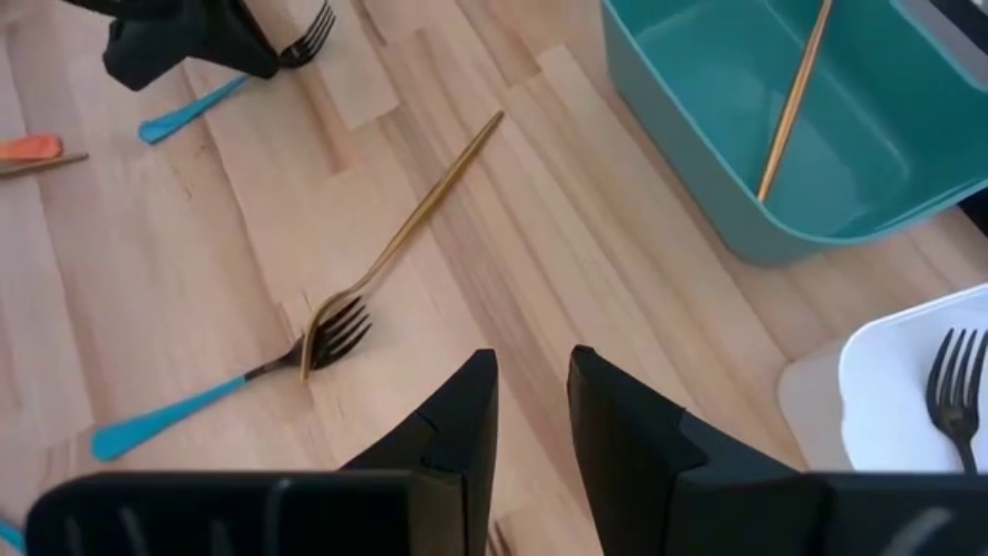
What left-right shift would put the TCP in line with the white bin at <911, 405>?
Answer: The left/right gap between the gripper fingers and the white bin at <911, 405> measures 0.207 metres to the right.
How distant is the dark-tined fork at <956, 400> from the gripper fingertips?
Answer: Measured from the fingertips, the dark-tined fork at <956, 400> is 0.269 metres away.
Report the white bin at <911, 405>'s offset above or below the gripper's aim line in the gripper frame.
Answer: The vertical component of the white bin at <911, 405>'s offset from the gripper axis, in the wrist image, is 0.095 metres down.
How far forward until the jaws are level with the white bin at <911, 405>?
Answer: Along where the gripper points, the separation between its tips and the white bin at <911, 405> is 0.121 metres.
